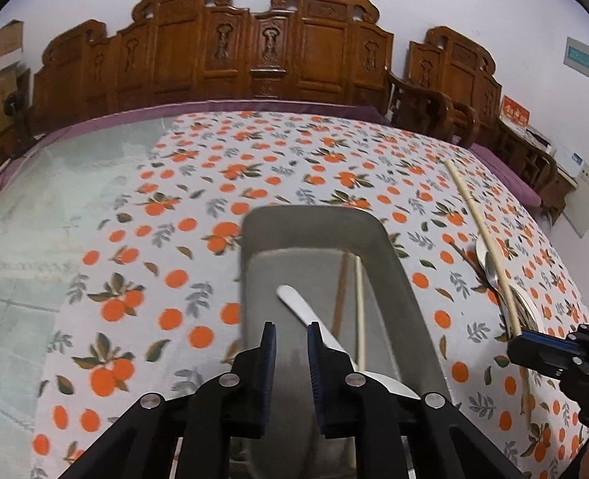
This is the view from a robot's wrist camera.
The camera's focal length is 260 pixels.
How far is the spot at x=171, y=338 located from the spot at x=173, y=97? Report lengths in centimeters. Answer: About 125.2 centimeters.
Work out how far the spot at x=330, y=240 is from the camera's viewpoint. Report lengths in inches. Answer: Somewhere near 9.9 inches.
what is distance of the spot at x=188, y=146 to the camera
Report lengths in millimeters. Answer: About 417 millimeters from the camera.
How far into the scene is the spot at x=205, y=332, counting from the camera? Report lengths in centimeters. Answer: Looks like 18.6 centimeters.
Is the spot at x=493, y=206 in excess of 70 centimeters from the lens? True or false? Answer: False
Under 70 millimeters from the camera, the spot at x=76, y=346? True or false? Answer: False
